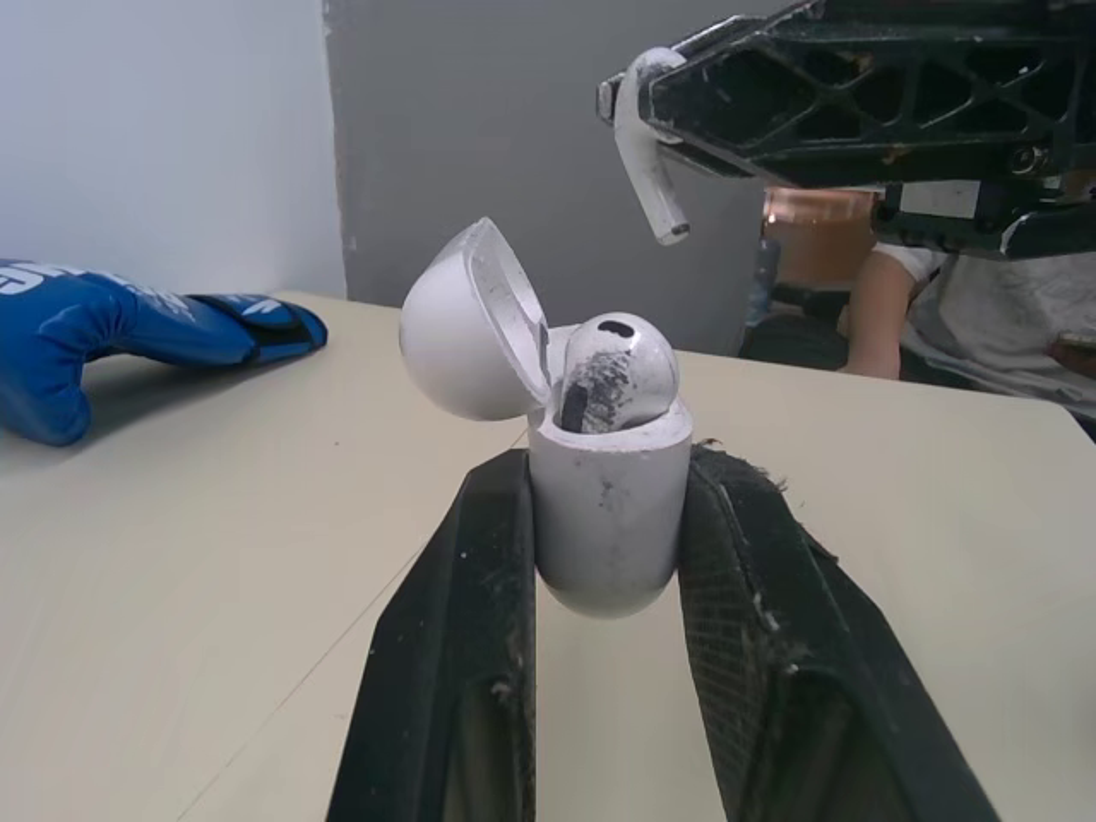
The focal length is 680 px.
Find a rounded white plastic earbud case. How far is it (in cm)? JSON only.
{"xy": [485, 358], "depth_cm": 7.7}
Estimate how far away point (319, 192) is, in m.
0.771
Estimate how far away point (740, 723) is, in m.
0.066
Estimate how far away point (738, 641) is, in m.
0.065
